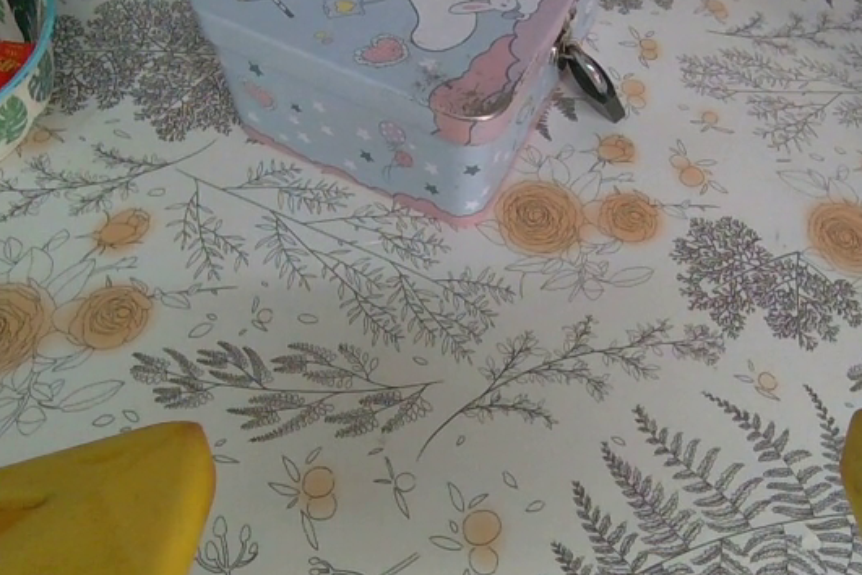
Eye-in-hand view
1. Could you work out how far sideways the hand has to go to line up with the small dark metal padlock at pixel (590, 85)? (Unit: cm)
Right: 3.3 cm
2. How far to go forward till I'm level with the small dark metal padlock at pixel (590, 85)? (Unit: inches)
~8.8 in
